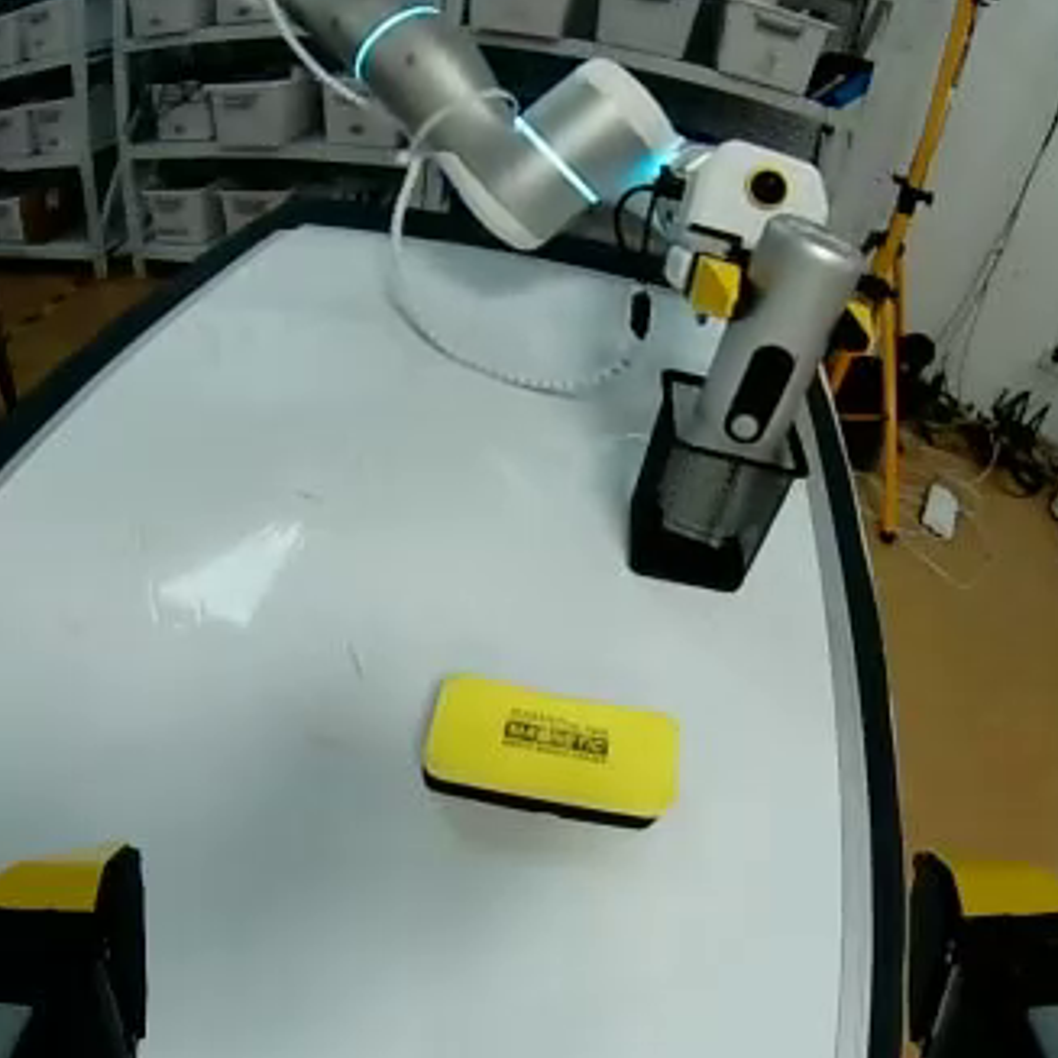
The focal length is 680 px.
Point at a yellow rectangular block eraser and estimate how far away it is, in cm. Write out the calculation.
Position in the image: (516, 745)
Edge pixels: (428, 729), (675, 778)
Apparent span = sqrt((675 - 428)^2 + (778 - 729)^2) = 252 px
Real span: about 11.0 cm
Depth = focal length * real span / apparent span = 680 * 11.0 / 252 = 29.7 cm
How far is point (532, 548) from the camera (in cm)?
40.1
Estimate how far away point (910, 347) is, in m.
1.831
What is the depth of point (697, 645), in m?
0.367
